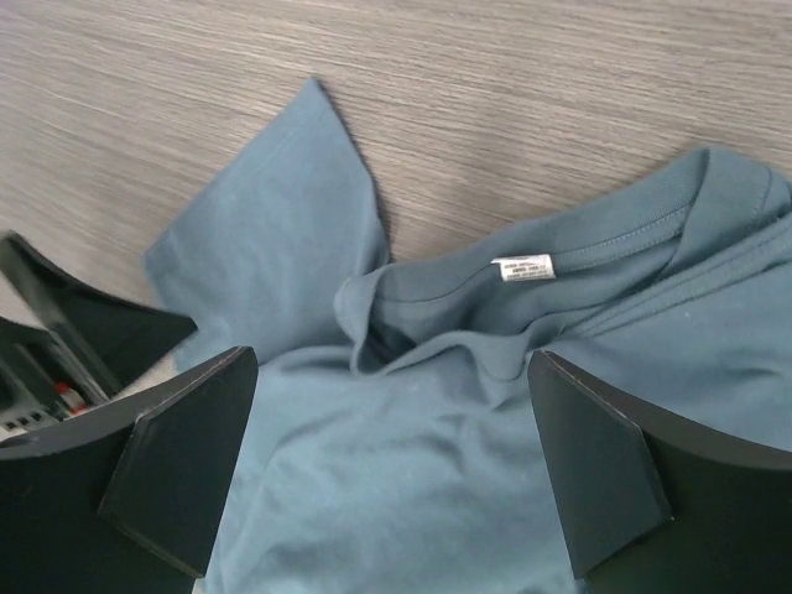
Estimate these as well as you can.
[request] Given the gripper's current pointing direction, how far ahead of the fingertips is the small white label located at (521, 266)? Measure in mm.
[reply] Roughly 90 mm ahead of the tips.
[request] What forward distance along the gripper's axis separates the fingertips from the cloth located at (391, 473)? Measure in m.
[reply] Still 0.027 m.
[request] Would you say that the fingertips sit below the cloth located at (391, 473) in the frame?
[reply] No.
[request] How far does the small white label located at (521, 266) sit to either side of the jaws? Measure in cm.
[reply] Probably 6.6 cm to the right.
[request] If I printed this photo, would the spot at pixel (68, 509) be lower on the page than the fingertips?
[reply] Yes.
